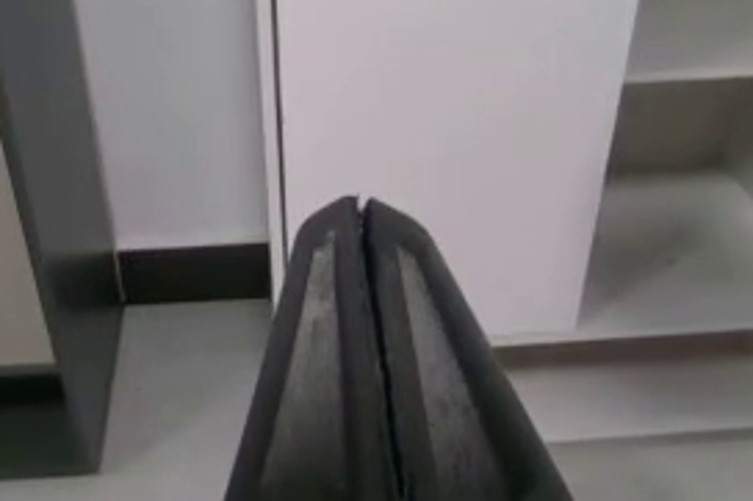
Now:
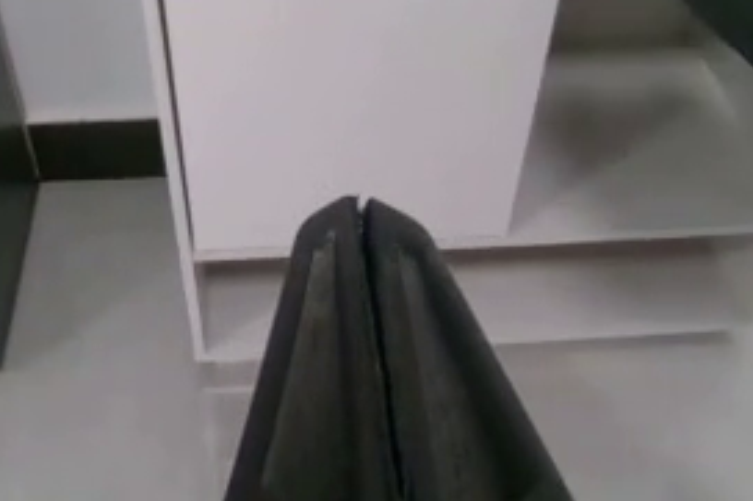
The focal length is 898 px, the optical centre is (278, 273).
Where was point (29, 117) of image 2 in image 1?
[119, 244]
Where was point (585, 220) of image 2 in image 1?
[646, 317]
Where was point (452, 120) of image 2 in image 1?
[527, 224]
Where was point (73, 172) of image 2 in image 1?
[158, 296]
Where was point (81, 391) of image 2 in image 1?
[177, 491]
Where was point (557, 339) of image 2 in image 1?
[623, 436]
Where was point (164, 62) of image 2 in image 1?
[279, 175]
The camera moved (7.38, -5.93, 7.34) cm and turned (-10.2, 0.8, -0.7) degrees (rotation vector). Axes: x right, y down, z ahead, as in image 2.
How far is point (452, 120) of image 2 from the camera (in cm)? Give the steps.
Match in image 1: (527, 224)
Lens distortion: small
Corrected for the turn = (527, 224) rotated by (10.2, -0.8, 0.7) degrees = (521, 64)
Parallax in x = 521 − 452 = 69 px
Pixels from centre = 521 − 278 = 243 px
Depth = (focal length × move right − pixels from centre × move ahead) ÷ parallax = (898 × 7.38 − 243 × 7.34) ÷ 69 = (6627.24 − 1783.62) ÷ 69 = 4843.62 ÷ 69 = 70.2 cm
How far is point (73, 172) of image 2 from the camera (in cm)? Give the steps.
Match in image 1: (158, 296)
Lens distortion: small
Corrected for the turn = (158, 296) rotated by (10.2, -0.8, 0.7) degrees = (144, 133)
Parallax in x = 144 − 73 = 71 px
Pixels from centre = 144 − 278 = -134 px
Depth = (focal length × move right − pixels from centre × move ahead) ÷ parallax = (898 × 7.38 − (-134) × 7.34) ÷ 71 = (6627.24 − (-983.56)) ÷ 71 = 7610.8 ÷ 71 = 107.2 cm
